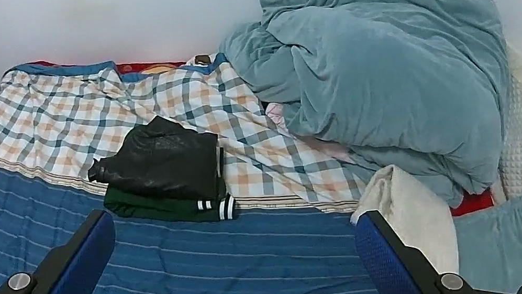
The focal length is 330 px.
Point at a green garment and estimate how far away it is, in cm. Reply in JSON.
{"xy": [119, 202], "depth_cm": 78.2}
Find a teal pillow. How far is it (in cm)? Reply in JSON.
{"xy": [499, 242], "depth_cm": 61.3}
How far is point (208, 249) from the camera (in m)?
0.74
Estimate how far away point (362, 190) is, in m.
0.87
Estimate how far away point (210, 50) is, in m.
1.40
